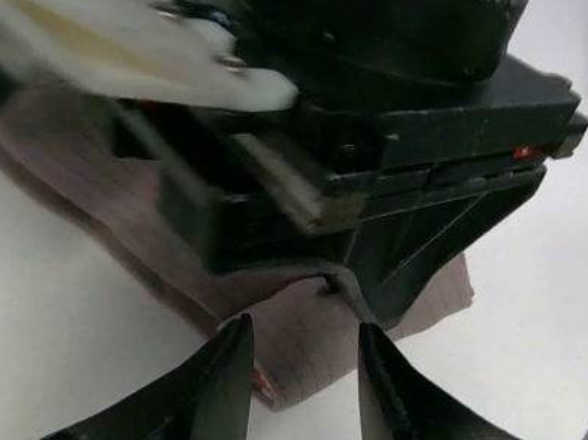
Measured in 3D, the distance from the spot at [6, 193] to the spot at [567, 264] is 249 millimetres.
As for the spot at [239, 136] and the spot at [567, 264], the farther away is the spot at [567, 264].
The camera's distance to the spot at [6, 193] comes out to 181 millimetres.
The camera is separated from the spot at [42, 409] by 175 millimetres.
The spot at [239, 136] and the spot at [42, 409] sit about 128 millimetres from each other.
